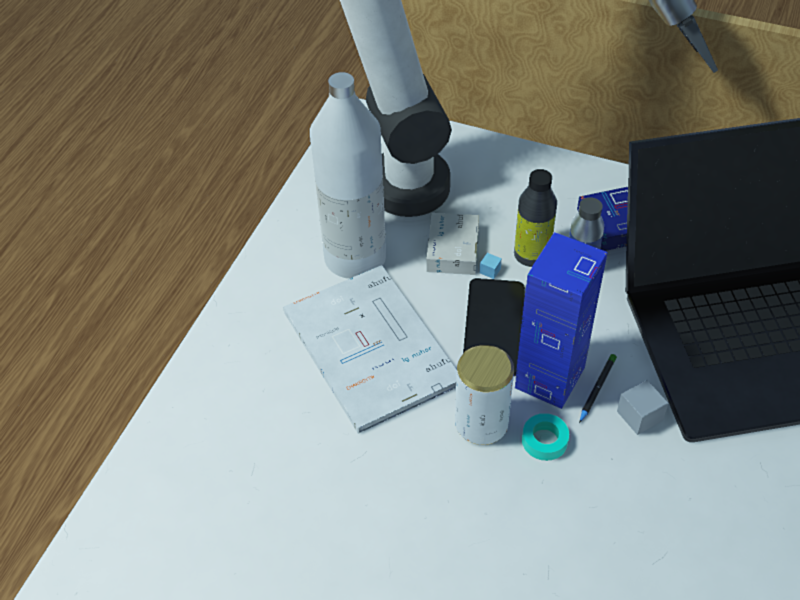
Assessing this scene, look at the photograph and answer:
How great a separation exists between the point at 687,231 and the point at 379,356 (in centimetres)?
43.7

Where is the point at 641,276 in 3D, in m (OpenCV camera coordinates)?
(0.323, -0.031, 1.412)

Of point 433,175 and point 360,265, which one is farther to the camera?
point 433,175

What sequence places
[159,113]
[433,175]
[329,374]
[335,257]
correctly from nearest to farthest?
[329,374], [335,257], [433,175], [159,113]

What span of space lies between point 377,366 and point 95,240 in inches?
65.23

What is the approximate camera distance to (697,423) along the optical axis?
1.29 m

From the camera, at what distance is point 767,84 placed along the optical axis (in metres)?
1.67

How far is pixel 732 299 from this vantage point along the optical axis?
141.0 centimetres

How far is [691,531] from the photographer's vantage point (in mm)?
1213

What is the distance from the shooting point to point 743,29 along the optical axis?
5.309 feet

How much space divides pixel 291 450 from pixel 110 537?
0.762 ft

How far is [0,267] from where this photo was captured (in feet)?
8.99

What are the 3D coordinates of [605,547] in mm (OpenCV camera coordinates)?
(234, 282, 1202)

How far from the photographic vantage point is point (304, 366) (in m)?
1.37

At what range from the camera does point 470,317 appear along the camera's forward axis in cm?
140.6

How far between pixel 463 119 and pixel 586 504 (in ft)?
3.08

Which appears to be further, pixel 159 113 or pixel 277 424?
pixel 159 113
